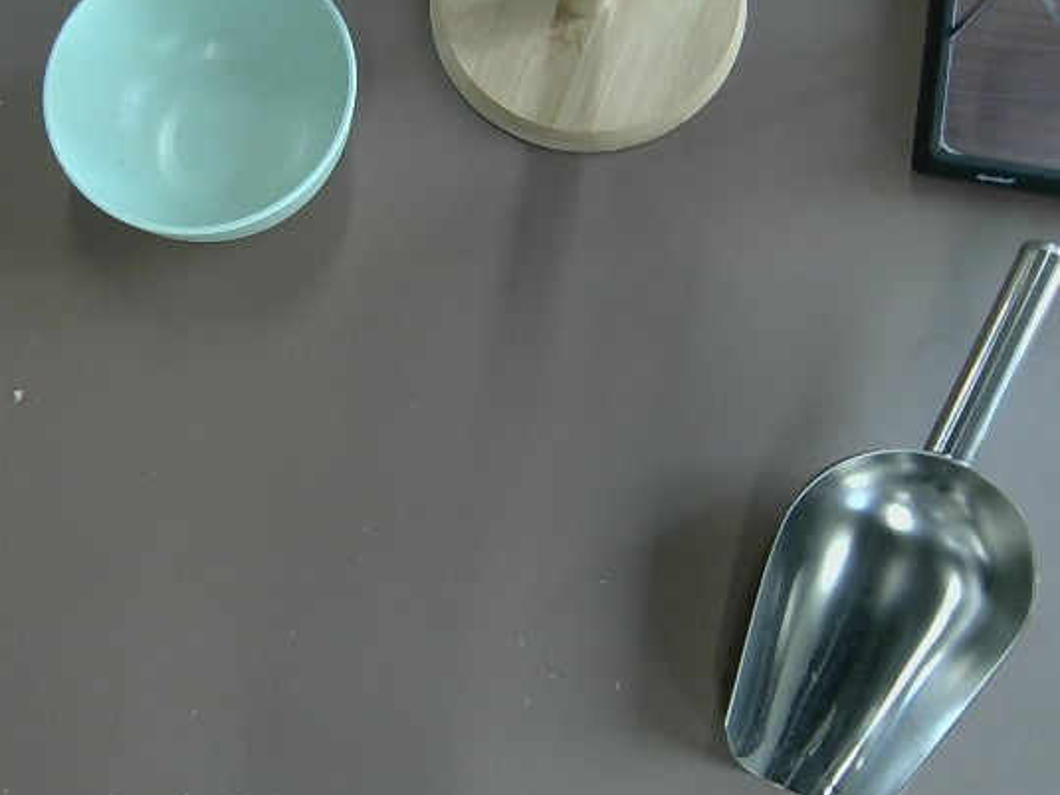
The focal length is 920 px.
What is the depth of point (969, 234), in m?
0.418
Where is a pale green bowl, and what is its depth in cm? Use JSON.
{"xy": [199, 84], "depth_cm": 43.3}
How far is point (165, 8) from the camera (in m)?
0.415
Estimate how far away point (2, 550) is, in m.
0.412
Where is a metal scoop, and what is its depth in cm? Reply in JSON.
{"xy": [894, 595], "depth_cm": 36.8}
